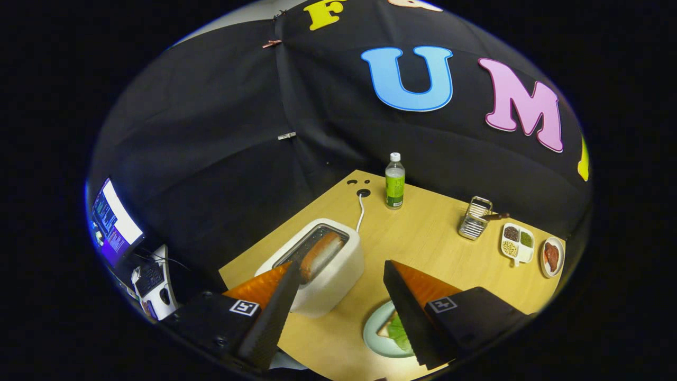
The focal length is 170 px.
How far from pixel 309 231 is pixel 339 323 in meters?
0.255

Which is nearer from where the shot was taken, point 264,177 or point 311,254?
point 311,254

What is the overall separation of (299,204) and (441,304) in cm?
102.5

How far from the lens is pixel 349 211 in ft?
1.957

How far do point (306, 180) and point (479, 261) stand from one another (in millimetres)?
971

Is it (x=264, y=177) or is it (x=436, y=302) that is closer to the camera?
(x=436, y=302)

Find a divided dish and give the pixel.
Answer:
(517, 243)

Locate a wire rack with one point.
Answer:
(475,218)

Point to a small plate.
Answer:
(553, 256)

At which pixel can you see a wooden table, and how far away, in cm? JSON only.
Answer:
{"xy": [423, 248], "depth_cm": 42.0}

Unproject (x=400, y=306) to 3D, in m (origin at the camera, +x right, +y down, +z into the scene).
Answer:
(0.040, 0.088, 0.094)

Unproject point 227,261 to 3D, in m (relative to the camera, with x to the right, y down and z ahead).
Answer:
(-0.672, 0.425, 0.780)

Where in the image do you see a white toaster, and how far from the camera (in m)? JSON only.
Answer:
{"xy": [330, 283], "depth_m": 0.248}

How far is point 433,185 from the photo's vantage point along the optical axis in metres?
0.641

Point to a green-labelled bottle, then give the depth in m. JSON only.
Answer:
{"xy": [394, 181], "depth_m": 0.504}

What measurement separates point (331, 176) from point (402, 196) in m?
0.548

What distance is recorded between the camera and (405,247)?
436mm

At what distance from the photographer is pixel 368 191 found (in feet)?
2.214

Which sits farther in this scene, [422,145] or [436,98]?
[422,145]

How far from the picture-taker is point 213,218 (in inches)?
27.54

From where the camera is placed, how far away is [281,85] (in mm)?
716

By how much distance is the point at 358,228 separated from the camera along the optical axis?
526 mm

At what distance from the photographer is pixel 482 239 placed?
380 mm
